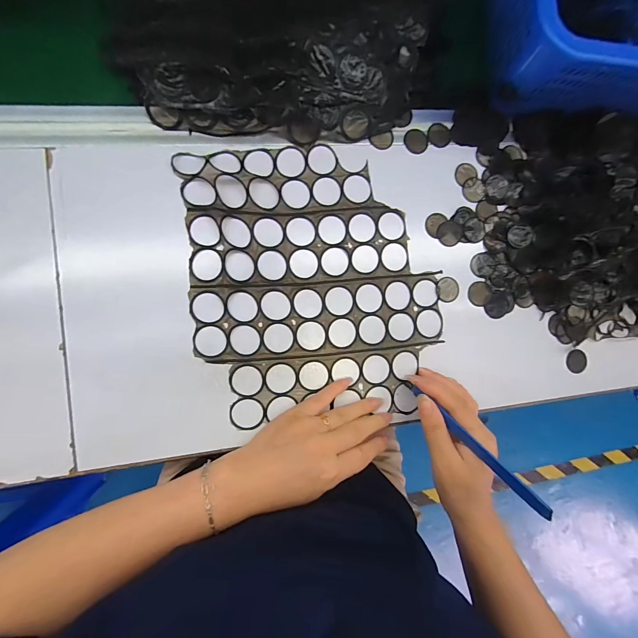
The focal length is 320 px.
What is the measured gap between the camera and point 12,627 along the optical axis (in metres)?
0.206

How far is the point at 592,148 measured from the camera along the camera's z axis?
0.372m

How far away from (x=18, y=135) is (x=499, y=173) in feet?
1.638

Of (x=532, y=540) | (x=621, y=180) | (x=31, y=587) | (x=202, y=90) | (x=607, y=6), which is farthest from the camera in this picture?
(x=532, y=540)

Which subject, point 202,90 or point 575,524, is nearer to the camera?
point 202,90

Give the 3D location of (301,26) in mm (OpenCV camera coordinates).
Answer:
(-16, -269, 296)

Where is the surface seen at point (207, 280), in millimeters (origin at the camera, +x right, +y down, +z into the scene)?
(-109, -37, 316)

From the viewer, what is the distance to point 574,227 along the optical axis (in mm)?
344

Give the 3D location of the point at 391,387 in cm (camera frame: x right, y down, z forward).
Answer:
(7.7, 7.3, 34.6)

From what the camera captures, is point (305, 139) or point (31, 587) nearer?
point (31, 587)

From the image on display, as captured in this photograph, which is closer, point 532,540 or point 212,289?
point 212,289

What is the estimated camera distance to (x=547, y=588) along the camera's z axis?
1183mm

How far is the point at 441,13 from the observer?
1.129 feet

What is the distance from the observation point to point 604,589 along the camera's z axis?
1.209m

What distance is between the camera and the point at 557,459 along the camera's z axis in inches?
47.77

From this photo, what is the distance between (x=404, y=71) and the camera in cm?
33.2

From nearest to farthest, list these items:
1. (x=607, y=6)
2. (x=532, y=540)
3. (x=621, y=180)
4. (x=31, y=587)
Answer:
(x=31, y=587)
(x=621, y=180)
(x=607, y=6)
(x=532, y=540)

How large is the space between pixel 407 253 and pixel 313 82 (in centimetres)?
18.8

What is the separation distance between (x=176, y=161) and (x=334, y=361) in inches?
9.85

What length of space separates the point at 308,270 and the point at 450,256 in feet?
0.528

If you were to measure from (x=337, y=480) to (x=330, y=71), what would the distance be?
0.376 metres

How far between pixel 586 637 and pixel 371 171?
179.0 centimetres

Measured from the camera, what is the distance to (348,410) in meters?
0.323
